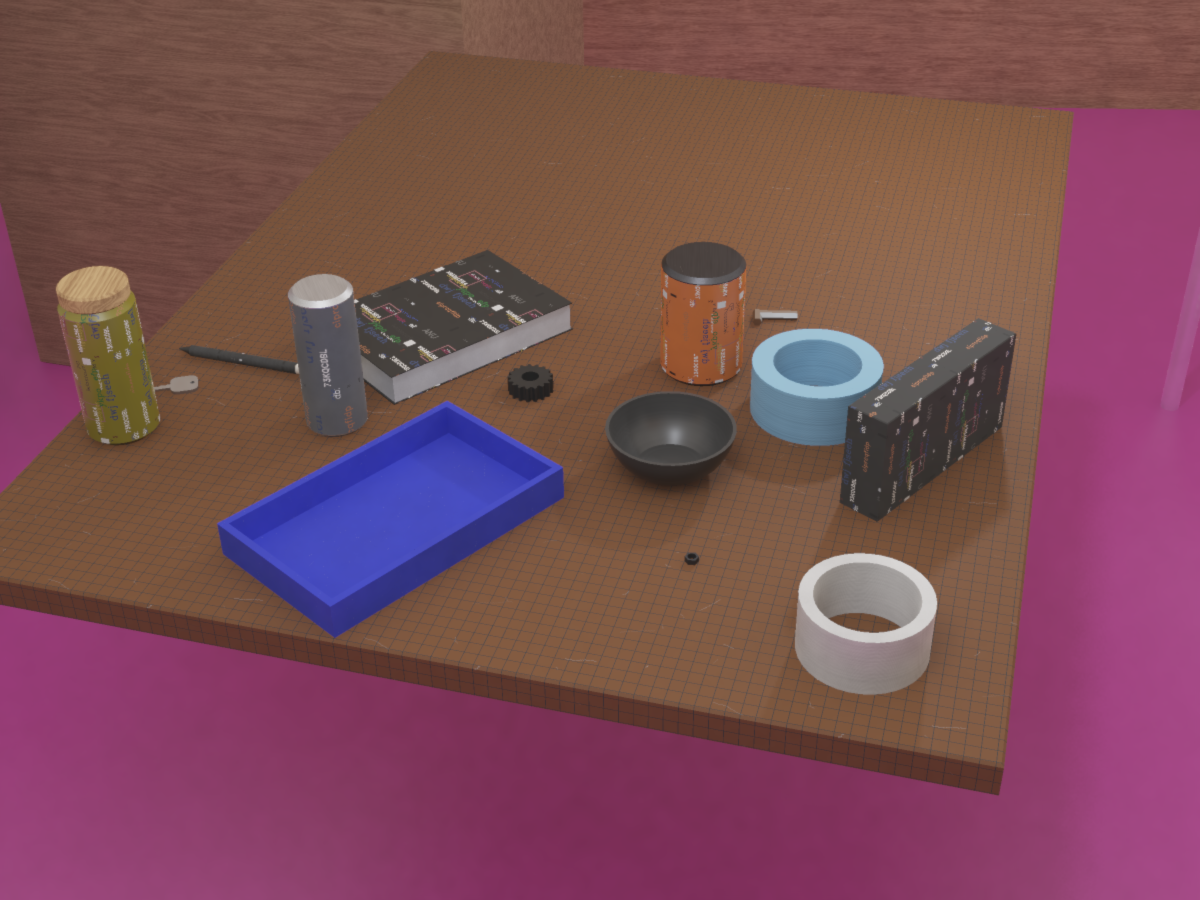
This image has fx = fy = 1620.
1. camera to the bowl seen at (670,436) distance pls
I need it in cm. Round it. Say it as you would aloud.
one hundred thirty-six centimetres
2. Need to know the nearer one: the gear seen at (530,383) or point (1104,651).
the gear seen at (530,383)
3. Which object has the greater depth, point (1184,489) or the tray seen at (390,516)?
point (1184,489)
